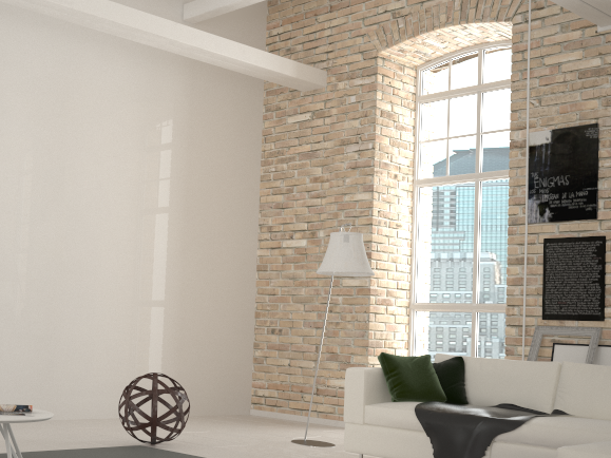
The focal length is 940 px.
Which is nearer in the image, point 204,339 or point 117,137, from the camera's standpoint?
point 117,137

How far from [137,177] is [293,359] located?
2534mm

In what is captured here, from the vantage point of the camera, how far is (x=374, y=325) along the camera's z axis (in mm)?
9421

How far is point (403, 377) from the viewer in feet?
22.2

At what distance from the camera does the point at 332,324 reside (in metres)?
9.66

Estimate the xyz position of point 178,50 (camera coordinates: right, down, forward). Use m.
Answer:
(-1.19, -1.68, 8.80)

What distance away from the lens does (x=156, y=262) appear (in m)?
9.37

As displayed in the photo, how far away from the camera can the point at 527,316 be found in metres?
8.32

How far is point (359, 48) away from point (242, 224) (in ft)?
7.25

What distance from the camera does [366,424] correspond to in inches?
263

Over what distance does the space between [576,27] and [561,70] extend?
1.16 feet

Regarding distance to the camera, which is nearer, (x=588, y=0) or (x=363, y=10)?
(x=588, y=0)

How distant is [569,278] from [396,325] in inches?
82.5

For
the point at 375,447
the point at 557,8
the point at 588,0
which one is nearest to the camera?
the point at 375,447

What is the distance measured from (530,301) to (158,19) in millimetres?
4029

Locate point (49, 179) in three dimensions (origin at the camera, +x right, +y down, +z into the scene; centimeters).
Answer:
(-235, -46, 844)

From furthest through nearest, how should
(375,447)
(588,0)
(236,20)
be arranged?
(236,20) → (588,0) → (375,447)

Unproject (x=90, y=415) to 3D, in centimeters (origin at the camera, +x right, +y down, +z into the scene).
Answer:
(-202, 176, 865)

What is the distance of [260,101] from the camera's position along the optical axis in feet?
34.8

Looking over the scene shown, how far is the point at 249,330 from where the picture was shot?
1032 cm

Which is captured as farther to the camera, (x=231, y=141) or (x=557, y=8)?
(x=231, y=141)

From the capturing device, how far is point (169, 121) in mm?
9595

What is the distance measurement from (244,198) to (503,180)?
271 cm
